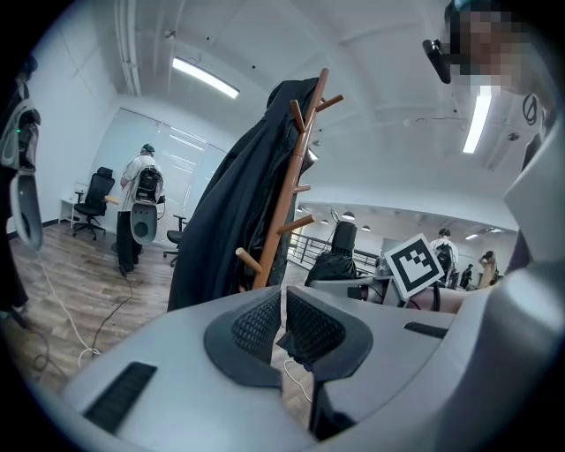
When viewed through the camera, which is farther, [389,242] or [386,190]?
[389,242]

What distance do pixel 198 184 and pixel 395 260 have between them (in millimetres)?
3532

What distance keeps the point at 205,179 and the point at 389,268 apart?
355.9 centimetres

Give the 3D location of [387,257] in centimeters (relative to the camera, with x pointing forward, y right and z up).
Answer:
(15.5, 14.4, -4.5)

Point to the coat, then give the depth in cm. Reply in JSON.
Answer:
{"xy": [234, 221], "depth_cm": 31.8}

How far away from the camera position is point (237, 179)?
31.7cm

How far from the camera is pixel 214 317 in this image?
6.1 centimetres

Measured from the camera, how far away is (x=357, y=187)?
3.696 meters

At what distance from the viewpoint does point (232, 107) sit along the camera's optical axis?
253.9 cm

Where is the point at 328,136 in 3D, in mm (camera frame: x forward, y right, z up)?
(3137, 1232, 2428)

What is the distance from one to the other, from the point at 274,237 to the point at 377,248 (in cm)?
494.8

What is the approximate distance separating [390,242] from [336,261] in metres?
4.951

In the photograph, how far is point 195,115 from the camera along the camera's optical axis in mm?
2278

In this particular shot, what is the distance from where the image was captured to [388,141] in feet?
7.856

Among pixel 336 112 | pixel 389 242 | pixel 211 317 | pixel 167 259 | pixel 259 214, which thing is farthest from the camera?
pixel 389 242

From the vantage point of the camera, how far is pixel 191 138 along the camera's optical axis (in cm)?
242.0

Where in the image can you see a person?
(130, 171)

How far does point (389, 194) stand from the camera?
307.6cm
